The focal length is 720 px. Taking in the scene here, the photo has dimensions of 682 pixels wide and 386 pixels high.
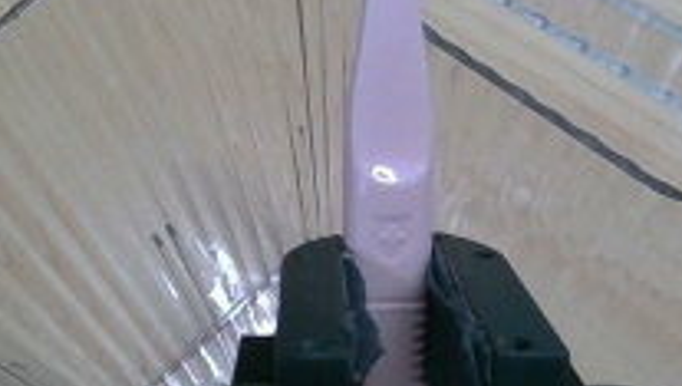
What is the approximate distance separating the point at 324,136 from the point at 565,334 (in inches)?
3.57

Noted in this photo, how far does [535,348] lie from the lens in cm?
7.5

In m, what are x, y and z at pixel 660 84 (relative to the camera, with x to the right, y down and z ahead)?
(0.099, -0.033, 0.228)

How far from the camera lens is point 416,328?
0.094m

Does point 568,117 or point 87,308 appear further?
point 568,117

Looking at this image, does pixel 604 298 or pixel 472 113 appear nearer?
pixel 604 298

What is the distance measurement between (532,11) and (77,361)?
18.1 centimetres

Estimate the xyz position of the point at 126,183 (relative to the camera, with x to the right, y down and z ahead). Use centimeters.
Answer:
(-6.4, -0.3, 21.4)

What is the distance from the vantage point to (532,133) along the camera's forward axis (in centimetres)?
21.9

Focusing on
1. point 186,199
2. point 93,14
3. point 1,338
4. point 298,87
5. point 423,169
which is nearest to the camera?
point 423,169

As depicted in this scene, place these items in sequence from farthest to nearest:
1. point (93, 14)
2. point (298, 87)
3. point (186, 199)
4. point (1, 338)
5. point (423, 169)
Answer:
1. point (93, 14)
2. point (298, 87)
3. point (186, 199)
4. point (1, 338)
5. point (423, 169)

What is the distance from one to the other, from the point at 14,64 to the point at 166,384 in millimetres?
129

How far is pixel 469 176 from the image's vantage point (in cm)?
21.1

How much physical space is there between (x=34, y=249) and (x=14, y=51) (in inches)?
3.17

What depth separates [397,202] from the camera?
0.293ft

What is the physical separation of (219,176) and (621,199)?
0.383 ft

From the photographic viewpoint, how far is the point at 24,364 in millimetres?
184

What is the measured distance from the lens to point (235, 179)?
21.4 cm

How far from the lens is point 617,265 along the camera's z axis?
7.68 inches

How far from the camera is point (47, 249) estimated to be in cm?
20.3

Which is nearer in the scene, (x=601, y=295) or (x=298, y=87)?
(x=601, y=295)

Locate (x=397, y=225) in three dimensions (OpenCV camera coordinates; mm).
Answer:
(7, 4, 90)

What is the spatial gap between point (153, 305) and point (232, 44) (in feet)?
0.313
